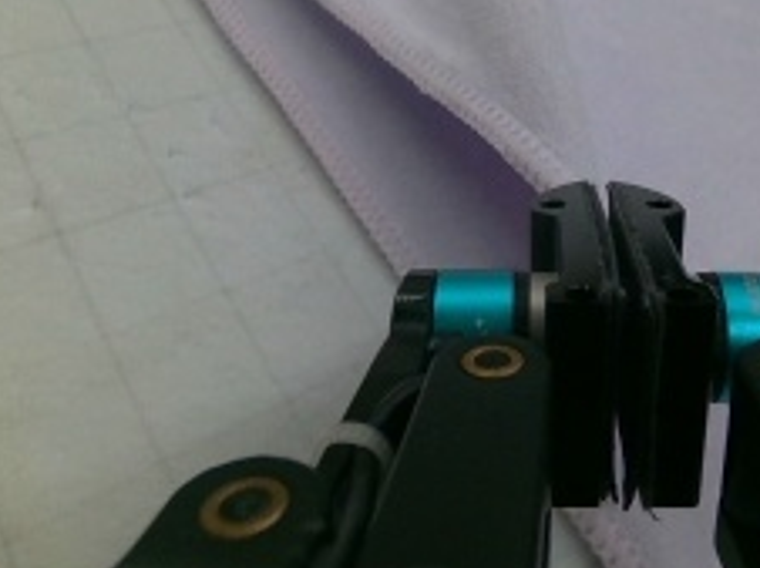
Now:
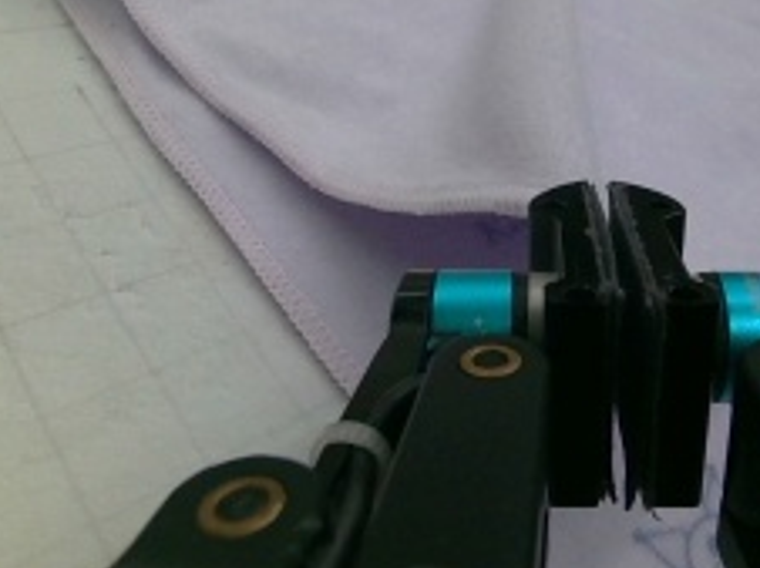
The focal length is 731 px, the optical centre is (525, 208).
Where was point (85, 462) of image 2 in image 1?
[153, 390]
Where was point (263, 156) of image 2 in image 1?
[343, 49]
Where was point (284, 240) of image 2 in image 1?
[367, 147]
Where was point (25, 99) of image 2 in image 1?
out of view
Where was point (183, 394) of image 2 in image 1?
[258, 319]
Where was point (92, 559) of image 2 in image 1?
[161, 502]
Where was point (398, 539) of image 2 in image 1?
on the gripper
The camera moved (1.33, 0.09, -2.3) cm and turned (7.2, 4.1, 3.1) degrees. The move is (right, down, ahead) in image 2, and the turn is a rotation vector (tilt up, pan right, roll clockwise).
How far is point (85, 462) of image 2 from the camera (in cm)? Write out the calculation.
In image 1: (153, 390)
Lens distortion: small
With the camera's turn undone = (153, 390) rotated by (-7.2, -4.1, -3.1) degrees = (80, 525)
Shift in y = 525 - 462 = 63 px
Pixels from centre = 525 - 208 = 317 px
Depth = (focal length * move down - pixels from centre * move ahead) / shift = (731 * 0.09 - 317 * (-2.3)) / 63 = (65.79 - (-729.1)) / 63 = 794.89 / 63 = 12.6 cm
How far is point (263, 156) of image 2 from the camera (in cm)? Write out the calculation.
In image 1: (343, 49)
Lens distortion: small
With the camera's turn undone = (343, 49) rotated by (-7.2, -4.1, -3.1) degrees = (284, 152)
Shift in x = 284 - 263 = 21 px
Pixels from centre = 284 - 525 = -241 px
Depth = (focal length * move right - pixels from centre * move ahead) / shift = (731 * 1.33 - (-241) * (-2.3)) / 21 = (972.23 - 554.3) / 21 = 417.93 / 21 = 19.9 cm
